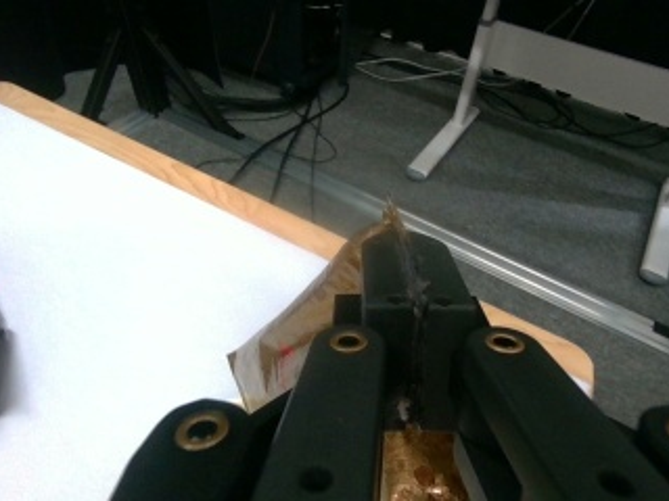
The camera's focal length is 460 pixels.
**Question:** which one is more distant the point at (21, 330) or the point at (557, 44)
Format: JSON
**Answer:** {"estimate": "point at (557, 44)"}

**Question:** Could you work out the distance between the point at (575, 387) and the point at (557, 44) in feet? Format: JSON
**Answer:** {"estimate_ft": 5}

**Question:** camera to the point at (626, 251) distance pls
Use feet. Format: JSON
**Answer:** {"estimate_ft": 4}

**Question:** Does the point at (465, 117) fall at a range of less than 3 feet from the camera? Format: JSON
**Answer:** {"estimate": false}

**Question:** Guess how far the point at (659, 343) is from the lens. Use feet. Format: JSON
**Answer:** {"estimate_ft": 4}

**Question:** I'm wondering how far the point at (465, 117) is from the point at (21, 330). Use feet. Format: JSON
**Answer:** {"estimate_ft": 5}

